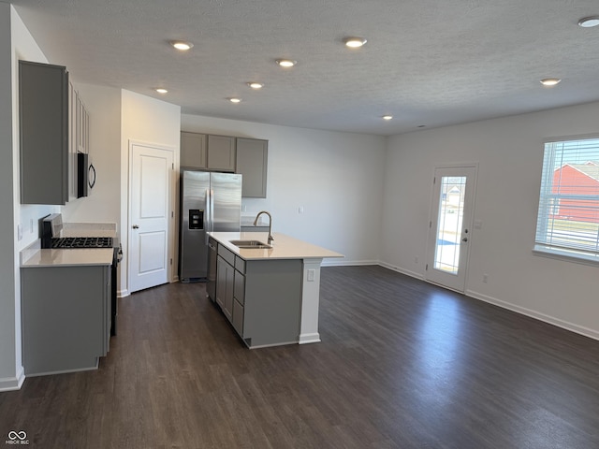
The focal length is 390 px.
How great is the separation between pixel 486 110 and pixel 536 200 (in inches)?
52.5

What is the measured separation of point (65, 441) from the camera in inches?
86.7

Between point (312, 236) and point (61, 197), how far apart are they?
511cm

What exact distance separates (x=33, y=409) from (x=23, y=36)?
2621mm

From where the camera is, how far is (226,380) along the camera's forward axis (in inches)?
119

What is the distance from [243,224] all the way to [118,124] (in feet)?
8.24

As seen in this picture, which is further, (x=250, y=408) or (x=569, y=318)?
(x=569, y=318)

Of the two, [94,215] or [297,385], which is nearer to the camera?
[297,385]

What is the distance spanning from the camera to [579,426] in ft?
8.62

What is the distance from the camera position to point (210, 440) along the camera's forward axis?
2.29m

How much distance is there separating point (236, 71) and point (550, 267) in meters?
4.36

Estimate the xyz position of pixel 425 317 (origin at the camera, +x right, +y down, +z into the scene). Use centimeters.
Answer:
(154, 114, 479)

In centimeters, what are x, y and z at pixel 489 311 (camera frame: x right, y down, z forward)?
(250, 115, 514)

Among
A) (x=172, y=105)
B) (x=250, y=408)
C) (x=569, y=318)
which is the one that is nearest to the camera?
(x=250, y=408)

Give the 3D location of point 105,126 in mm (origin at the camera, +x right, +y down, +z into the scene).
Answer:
(-2389, -1203, 4797)

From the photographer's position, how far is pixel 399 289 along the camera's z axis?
20.1 ft

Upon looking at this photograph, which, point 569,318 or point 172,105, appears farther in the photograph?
point 172,105

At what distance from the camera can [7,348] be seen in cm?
268

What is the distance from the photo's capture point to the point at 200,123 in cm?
649

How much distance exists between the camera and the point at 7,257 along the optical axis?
264 cm

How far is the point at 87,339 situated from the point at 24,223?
101 centimetres

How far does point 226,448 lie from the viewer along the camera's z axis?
7.30 feet

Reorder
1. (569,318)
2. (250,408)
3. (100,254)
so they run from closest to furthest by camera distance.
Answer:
(250,408) < (100,254) < (569,318)
